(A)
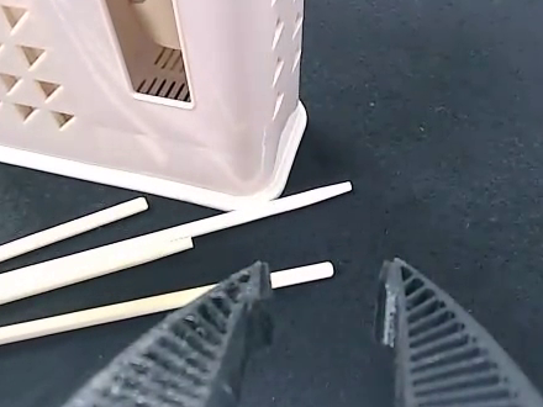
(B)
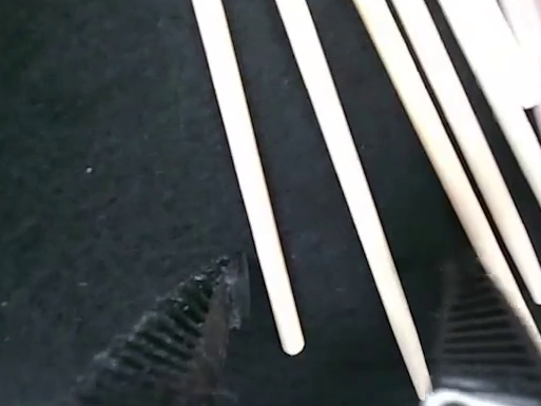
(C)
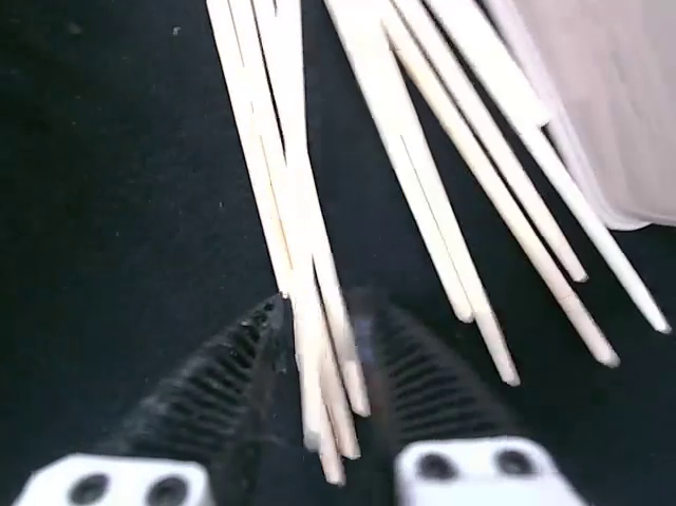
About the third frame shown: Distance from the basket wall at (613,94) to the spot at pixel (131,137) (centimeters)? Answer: 13.3 cm
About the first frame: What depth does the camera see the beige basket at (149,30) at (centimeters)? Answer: 18.3 cm
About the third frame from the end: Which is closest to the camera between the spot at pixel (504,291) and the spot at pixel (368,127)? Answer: the spot at pixel (504,291)
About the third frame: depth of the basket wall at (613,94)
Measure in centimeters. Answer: 12.4 cm
